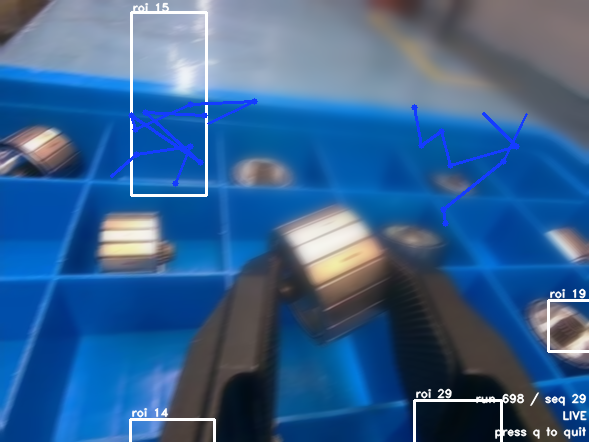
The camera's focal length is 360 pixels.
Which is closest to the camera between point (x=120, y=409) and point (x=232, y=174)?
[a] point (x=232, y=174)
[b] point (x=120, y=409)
b
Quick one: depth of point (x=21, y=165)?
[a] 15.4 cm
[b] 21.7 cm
a
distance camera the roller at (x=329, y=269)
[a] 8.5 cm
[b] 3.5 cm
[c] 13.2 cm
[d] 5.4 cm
a
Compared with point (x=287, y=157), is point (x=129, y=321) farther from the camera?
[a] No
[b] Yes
a
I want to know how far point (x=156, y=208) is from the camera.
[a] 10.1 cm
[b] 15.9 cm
b
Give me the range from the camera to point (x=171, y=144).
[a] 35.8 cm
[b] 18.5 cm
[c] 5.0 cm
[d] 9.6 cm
b
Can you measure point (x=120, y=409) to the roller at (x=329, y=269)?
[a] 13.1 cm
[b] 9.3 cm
b
